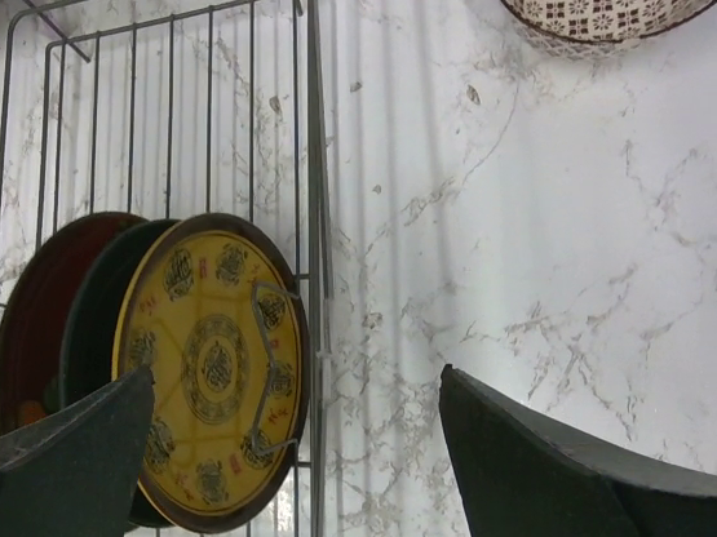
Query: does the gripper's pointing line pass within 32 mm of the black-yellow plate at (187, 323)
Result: Nope.
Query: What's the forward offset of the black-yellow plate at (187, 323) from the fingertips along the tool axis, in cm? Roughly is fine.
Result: About 7 cm.
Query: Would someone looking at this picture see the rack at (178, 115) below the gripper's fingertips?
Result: Nope.
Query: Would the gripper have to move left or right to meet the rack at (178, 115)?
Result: Left.
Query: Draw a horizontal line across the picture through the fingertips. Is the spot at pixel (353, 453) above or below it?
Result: Below.
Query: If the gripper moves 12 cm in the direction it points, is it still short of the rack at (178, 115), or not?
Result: Yep.
